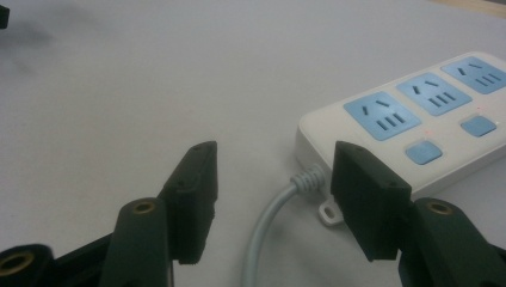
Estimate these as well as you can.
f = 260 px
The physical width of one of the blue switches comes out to 1.1cm.
